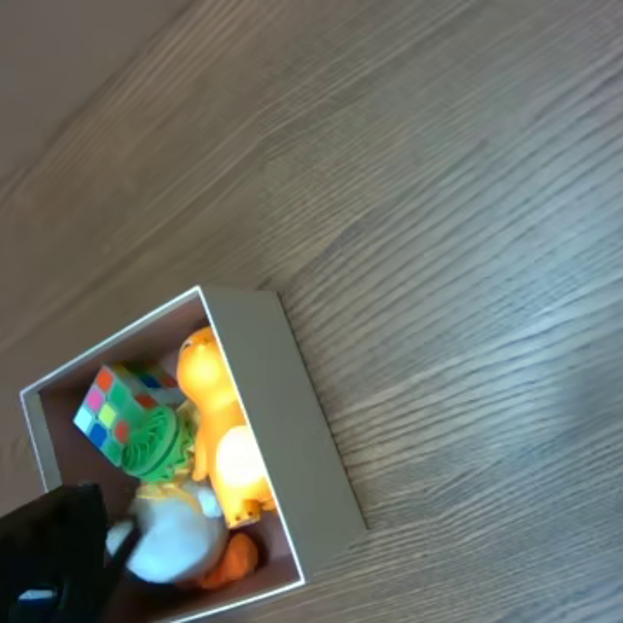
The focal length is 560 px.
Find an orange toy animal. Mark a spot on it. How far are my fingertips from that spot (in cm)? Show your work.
Where the fingertips would meet: pixel (362, 515), depth ≈ 9.5 cm
Orange toy animal: pixel (227, 456), depth ≈ 36.9 cm
Forward = object depth - fingertip depth = 36.9 - 9.5 = 27.4 cm
Right of the fingertips ≈ -8.9 cm
Down from the fingertips ≈ 6.2 cm
Straight-line distance = sqrt(forward^2 + right^2 + down^2) = sqrt(27.4^2 + (-8.9)^2 + 6.2^2) = 29.5 cm
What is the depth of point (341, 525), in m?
0.379
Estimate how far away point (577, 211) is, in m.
0.353
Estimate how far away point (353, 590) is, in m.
0.407
